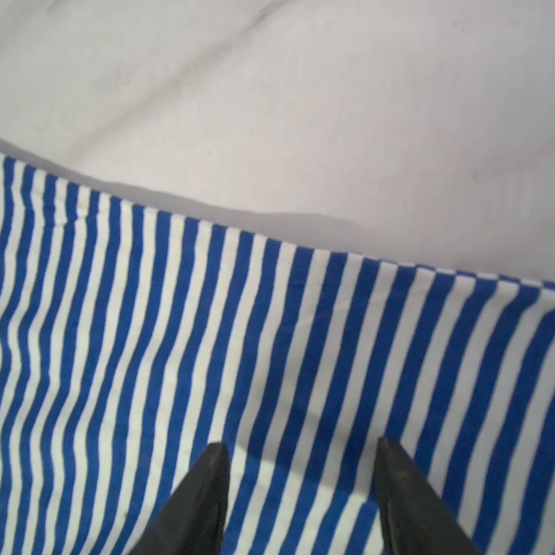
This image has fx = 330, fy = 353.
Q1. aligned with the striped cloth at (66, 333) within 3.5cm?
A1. No.

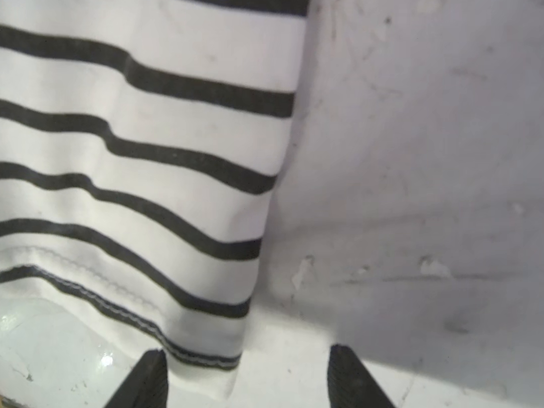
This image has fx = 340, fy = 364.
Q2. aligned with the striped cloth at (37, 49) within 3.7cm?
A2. No.

